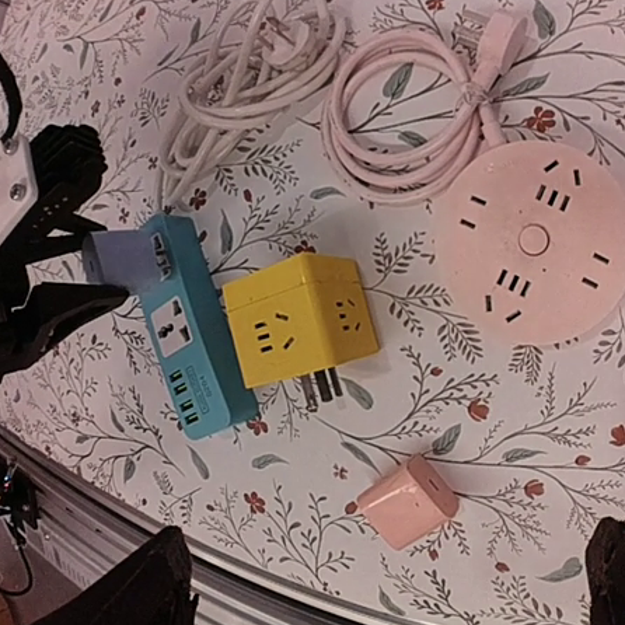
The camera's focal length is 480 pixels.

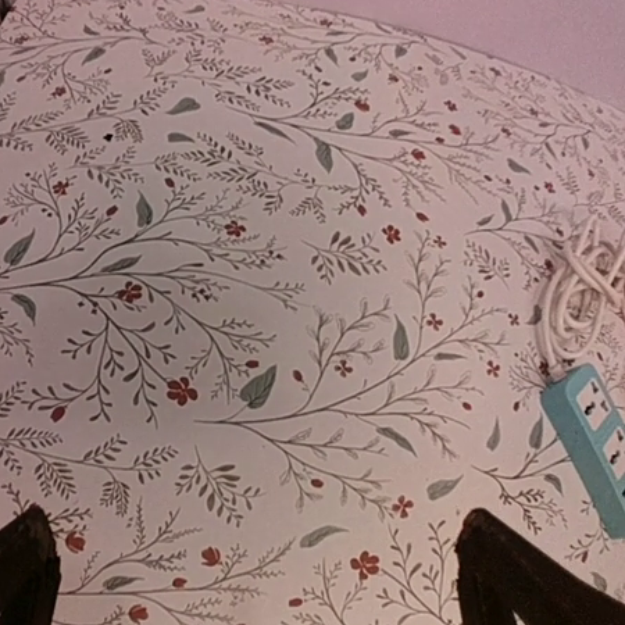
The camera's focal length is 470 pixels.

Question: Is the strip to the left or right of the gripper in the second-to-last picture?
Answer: left

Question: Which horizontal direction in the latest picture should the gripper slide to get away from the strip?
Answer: left

